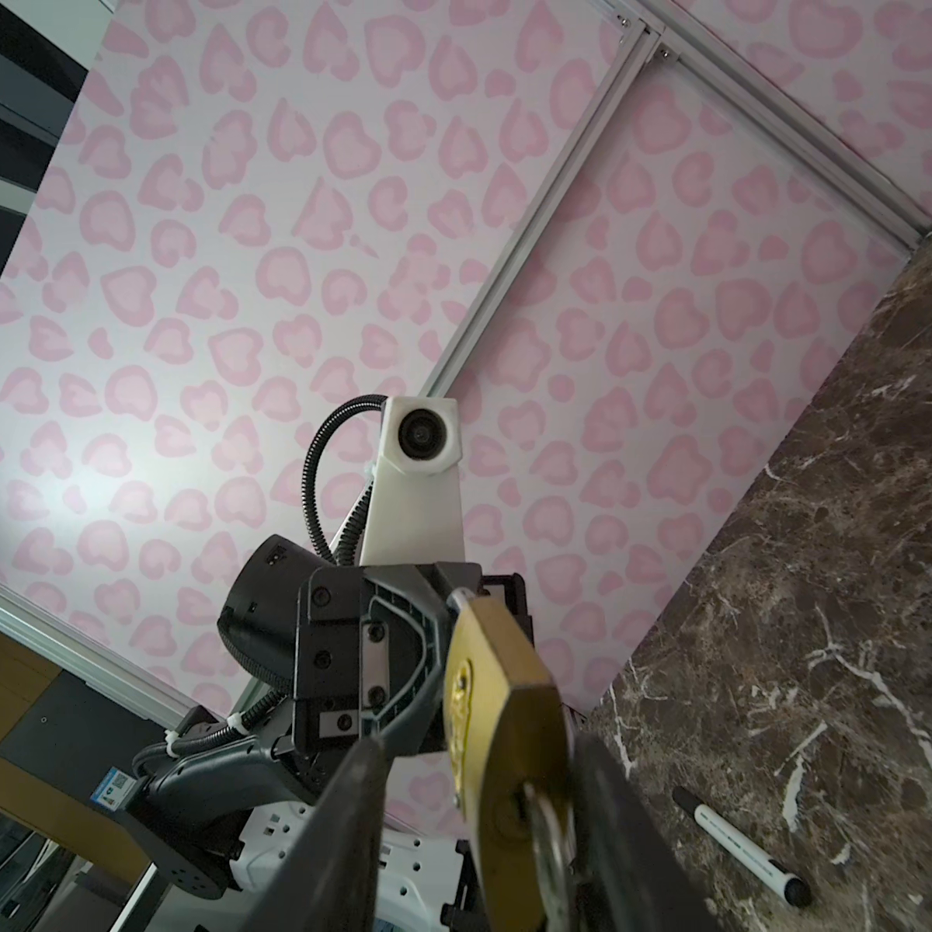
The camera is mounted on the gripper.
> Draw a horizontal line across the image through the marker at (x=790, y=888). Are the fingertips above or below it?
Above
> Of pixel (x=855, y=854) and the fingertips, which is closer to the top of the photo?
The fingertips
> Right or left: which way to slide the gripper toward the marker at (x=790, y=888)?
Right
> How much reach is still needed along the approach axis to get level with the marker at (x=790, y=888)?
124 millimetres
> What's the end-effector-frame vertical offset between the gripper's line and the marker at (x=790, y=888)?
293 millimetres down
